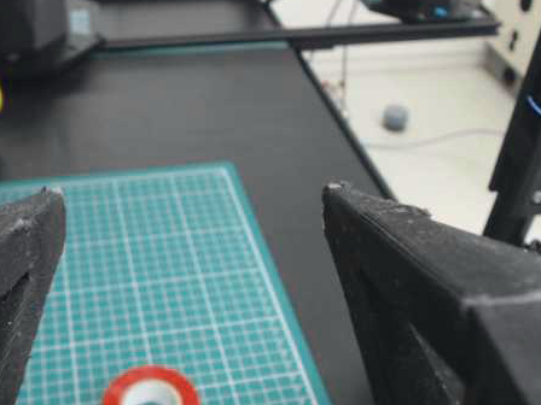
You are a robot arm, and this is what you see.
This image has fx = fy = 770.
**Ranking the green cutting mat @ column 166, row 250 and the vinyl tape @ column 150, row 401 by distance from the camera, which comes out farther?**
green cutting mat

**Depth estimate for the spot at column 461, row 11, please. Give it in millimetres. Number only.**
954

**What distance is the spot at column 160, row 311 from the camera at in millimetres? Number only.**
549

**Where along the depth axis is the spot at column 160, row 9, counting from the camera in millimetres? Number only.**
925

**Is the spot at column 207, row 171 nearer the camera than the spot at column 298, row 13 is? (Y/N)**
Y

**As seen in the photo, which lies farther from the camera: the spot at column 32, row 39 or the spot at column 286, row 279?**
spot at column 32, row 39

**I need the actual distance from the green cutting mat @ column 166, row 250 to the vinyl tape @ column 150, row 401, not the on-screen one. Give it in millimetres. Number only.**
143

